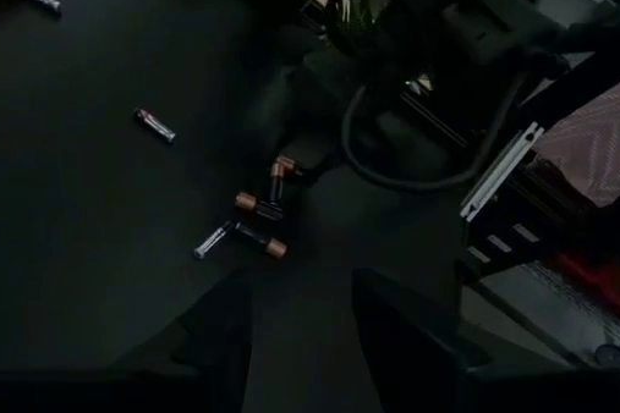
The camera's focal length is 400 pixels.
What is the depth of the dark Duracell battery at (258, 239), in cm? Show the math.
Actual span ≈ 5.0 cm
Opposite edges: (233, 227), (284, 252)
Span in the image = √((284 - 233)² + (252 - 227)²) = 57 px
Depth = focal length × actual span / span in the image = 400 × 5.0 / 57 = 35.1 cm
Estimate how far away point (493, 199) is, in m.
0.604
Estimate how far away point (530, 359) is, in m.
0.060
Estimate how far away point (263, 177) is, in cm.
40.5
